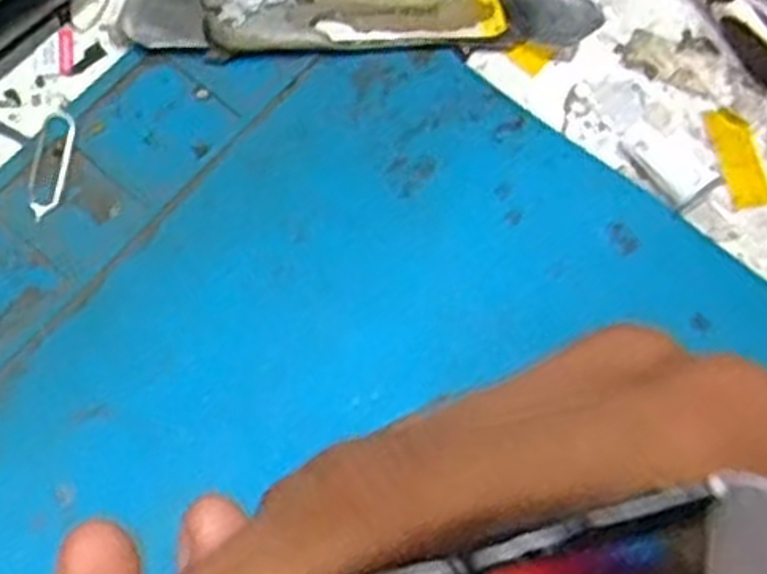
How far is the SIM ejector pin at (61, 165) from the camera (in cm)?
24.8
